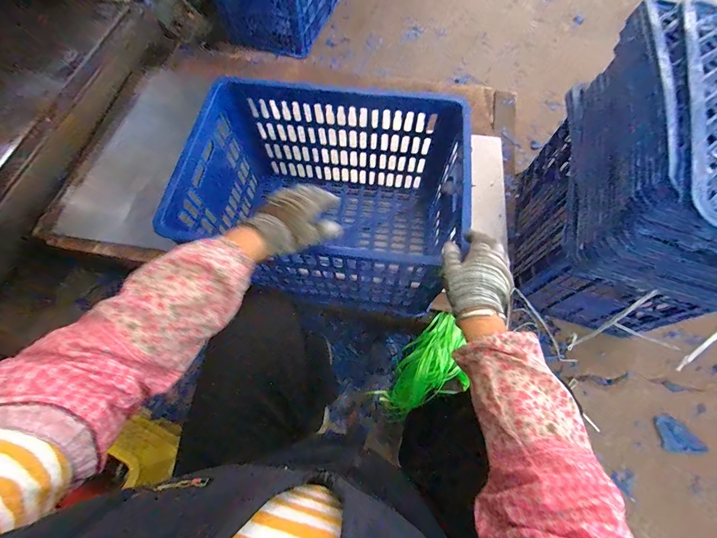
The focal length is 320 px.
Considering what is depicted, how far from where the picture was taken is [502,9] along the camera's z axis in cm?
155.3

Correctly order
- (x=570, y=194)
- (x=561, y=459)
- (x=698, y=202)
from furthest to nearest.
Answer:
(x=570, y=194) → (x=698, y=202) → (x=561, y=459)

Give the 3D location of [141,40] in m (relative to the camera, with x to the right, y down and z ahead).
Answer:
(-0.786, -0.824, 1.140)

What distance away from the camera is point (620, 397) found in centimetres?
80.5

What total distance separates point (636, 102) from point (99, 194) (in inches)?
52.16

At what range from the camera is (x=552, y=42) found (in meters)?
1.42

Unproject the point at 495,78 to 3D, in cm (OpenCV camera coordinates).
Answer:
(55.0, -76.7, 127.1)

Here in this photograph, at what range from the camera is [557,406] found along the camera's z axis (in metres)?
0.32

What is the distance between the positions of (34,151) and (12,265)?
1.102ft

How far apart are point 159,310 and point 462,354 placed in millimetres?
321

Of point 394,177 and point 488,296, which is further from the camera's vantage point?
point 394,177

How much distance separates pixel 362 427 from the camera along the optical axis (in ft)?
2.51

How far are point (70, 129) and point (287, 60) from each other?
731 mm

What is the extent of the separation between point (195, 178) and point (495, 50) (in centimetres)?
141.8

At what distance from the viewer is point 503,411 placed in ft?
1.00

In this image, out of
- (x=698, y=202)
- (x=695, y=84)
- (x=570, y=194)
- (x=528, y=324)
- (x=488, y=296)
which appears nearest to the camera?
(x=488, y=296)

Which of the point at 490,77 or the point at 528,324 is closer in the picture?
the point at 528,324

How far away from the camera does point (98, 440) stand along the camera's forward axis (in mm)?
251

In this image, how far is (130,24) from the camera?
1.13 meters

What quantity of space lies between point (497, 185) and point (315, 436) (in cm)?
81.0

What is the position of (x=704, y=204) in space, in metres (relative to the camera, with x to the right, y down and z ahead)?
(0.454, -0.084, 0.413)

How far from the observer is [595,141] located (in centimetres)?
66.4
